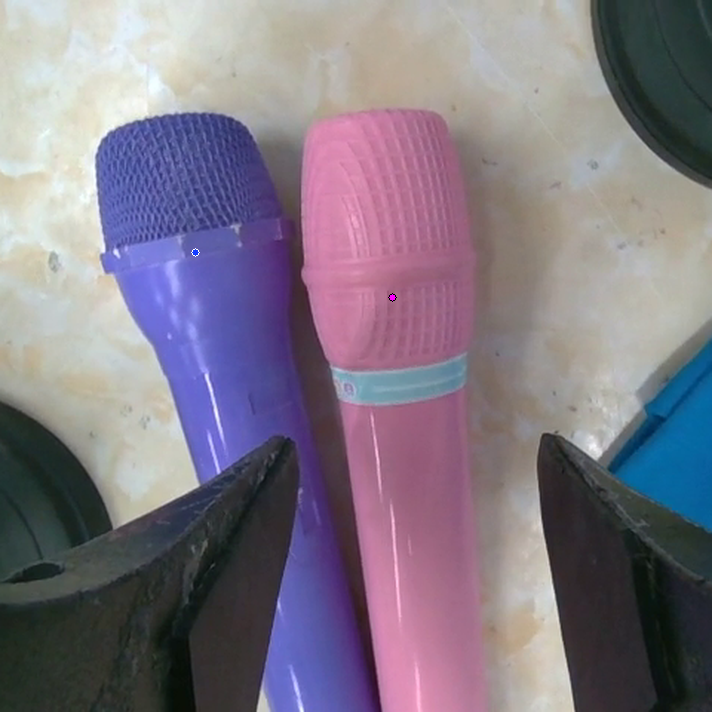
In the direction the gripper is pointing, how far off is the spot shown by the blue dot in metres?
Approximately 0.035 m.
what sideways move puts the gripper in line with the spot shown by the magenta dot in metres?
Left: 0.006 m.
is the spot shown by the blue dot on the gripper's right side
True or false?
False.
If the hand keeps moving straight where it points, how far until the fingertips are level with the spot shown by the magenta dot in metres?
Approximately 0.029 m.
